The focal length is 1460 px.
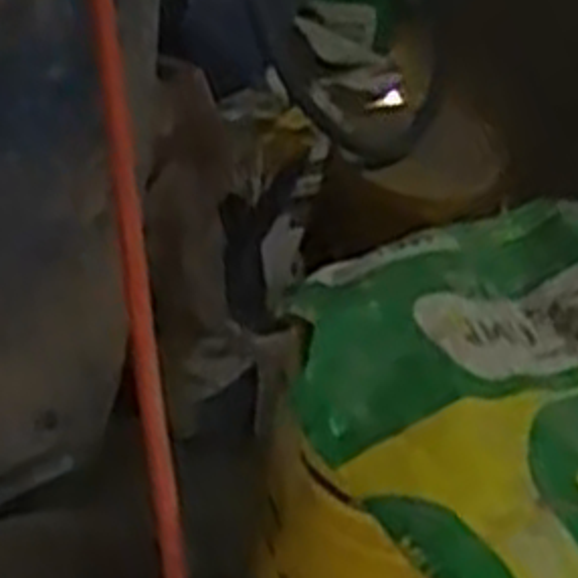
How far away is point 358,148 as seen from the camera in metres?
1.735

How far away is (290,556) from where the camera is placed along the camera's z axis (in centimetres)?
118.8

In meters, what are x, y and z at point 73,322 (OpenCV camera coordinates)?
(-0.208, 0.032, 1.403)

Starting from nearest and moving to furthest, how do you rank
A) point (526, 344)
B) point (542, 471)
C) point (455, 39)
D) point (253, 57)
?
point (542, 471) < point (526, 344) < point (253, 57) < point (455, 39)

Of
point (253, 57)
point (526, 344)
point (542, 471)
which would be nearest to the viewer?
point (542, 471)

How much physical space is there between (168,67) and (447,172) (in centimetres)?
36.4

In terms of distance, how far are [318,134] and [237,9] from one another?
0.186m

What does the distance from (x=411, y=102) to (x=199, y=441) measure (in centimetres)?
51.9

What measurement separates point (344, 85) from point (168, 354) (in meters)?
0.398

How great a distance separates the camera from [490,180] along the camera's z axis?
5.604ft

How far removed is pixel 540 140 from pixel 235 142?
35.4cm

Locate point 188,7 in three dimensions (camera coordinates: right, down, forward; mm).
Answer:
(-110, -311, 1586)

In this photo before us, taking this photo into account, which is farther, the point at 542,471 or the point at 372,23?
the point at 372,23

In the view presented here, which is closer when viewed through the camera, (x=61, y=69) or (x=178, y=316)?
(x=61, y=69)

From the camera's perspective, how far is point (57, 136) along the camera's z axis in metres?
1.303

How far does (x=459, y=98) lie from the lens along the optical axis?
1811 mm

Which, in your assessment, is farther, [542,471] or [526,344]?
[526,344]

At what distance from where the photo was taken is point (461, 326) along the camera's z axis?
1095 millimetres

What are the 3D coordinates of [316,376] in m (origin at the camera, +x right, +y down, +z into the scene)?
(0.019, 0.062, 1.048)

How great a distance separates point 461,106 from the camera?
5.923ft

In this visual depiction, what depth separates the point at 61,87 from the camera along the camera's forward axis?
124.5 cm

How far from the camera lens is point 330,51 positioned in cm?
177.4

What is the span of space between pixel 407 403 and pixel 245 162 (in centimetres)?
67.5
